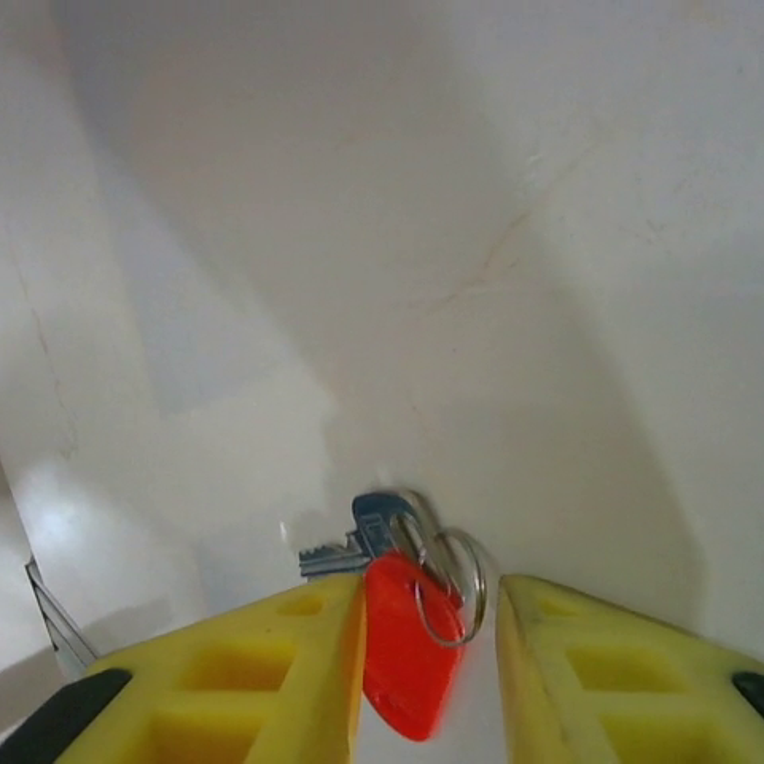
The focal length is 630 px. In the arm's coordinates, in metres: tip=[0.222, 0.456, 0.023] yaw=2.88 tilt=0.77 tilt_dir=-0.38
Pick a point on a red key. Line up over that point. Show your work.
Red key: at (400, 653)
Going straight down, the gripper lands at: (467, 580)
Gap right in the image ≈ -0.011 m
Gap up in the image ≈ -0.018 m
Image right, in the arm's axes = (cos(yaw), sin(yaw)) = (cos(2.88), sin(2.88)) = (-0.966, 0.259)
Image up, in the arm's axes = (-sin(yaw), cos(yaw)) = (-0.259, -0.966)
Move = gap right * image right + gap up * image up = -0.011 * (-0.966, 0.259) + (-0.018) * (-0.259, -0.966) = (0.015, 0.015) m
Target = tip + move = (0.222, 0.456) + (0.015, 0.015) = (0.237, 0.471) m
Length of the move = sqrt(0.015^2 + 0.015^2) = 0.021 m
Lined up to begin with (within 0.02 m)? 0.021 >= 0.02, so no
